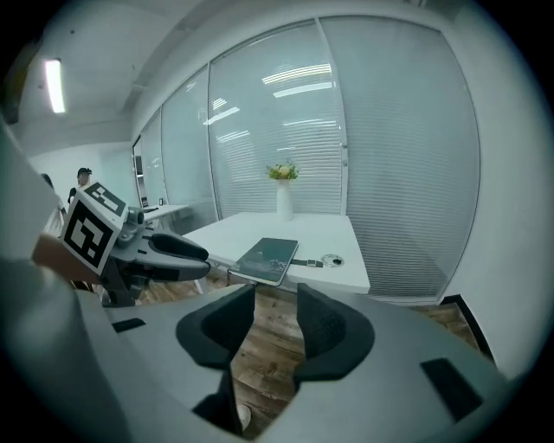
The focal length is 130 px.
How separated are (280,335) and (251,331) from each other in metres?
0.203

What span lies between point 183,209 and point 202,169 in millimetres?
679

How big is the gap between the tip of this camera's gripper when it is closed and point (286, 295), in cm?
112.0

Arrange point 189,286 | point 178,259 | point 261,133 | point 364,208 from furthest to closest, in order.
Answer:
point 189,286 > point 261,133 > point 364,208 > point 178,259

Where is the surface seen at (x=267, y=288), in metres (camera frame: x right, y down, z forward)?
(-0.079, 0.650, 1.136)

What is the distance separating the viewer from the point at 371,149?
0.588 metres

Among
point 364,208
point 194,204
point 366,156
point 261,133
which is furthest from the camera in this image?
point 194,204

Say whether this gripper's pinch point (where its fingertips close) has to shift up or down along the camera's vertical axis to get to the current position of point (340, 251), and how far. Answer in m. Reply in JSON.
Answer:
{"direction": "down", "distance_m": 0.049}

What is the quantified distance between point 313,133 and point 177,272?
873 millimetres

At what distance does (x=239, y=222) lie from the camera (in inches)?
29.87

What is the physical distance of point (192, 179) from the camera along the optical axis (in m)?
1.224

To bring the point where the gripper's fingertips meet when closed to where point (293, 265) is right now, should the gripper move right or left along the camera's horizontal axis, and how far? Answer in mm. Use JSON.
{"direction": "right", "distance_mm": 52}

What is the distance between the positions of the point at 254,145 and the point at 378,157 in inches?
31.33

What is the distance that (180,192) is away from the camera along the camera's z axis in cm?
139.1

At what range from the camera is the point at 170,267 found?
125 mm

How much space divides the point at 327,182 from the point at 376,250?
0.555 metres

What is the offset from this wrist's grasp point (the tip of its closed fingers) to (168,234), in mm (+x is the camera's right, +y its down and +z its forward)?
(-167, -28, 69)

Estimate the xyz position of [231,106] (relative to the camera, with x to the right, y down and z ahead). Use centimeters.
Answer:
(-35.7, -89.7, 82.2)

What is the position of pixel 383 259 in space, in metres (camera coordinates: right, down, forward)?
(0.729, 0.272, 0.720)

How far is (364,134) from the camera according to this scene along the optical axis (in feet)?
1.896

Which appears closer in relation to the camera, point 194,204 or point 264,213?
point 264,213

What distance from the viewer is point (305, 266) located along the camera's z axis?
0.334m

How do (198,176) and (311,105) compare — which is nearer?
(311,105)

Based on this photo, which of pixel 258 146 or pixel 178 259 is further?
pixel 258 146

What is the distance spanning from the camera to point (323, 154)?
0.704 metres

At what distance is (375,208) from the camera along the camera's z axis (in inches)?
26.41

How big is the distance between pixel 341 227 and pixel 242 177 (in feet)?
2.549
